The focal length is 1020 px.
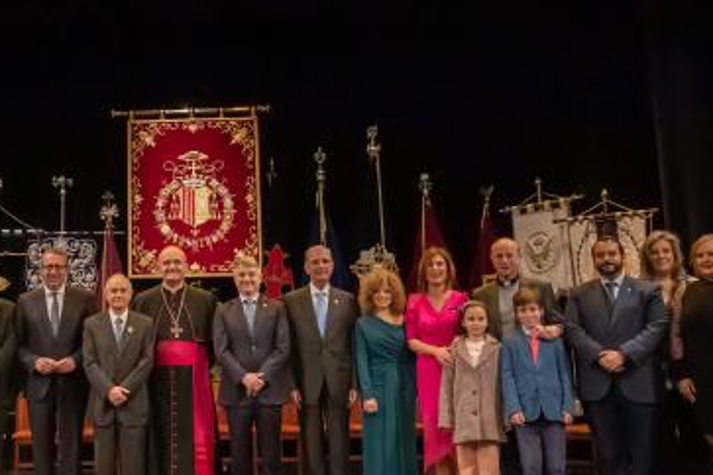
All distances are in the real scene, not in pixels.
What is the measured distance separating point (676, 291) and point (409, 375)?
141 centimetres

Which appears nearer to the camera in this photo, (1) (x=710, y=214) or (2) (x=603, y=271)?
(2) (x=603, y=271)

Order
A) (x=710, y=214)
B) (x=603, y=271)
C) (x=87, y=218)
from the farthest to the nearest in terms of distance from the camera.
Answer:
1. (x=87, y=218)
2. (x=710, y=214)
3. (x=603, y=271)

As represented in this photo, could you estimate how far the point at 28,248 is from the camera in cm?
961

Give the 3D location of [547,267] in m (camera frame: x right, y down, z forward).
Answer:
(1.58, 0.25, 9.04)

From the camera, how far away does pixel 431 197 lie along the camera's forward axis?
9.94m

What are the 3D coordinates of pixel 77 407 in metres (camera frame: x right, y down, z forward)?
(-1.52, 0.93, 5.43)

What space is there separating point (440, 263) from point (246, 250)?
4.30 meters

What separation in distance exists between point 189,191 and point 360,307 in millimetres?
4254

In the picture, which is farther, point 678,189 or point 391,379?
point 678,189

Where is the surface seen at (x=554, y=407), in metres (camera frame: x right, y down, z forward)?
(0.95, 0.83, 5.27)

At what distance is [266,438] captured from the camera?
5534 millimetres

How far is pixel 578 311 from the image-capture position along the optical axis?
17.8 ft

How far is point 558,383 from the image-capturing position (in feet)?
17.4

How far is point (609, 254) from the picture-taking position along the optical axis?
5.31m

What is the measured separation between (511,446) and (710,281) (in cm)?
131

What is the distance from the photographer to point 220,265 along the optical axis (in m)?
9.54

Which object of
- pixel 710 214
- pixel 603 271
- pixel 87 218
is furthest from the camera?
pixel 87 218

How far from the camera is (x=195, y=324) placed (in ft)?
18.7

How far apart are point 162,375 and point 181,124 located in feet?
15.1

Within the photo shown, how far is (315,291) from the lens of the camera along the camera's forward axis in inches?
224

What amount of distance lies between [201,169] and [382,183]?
1752 mm
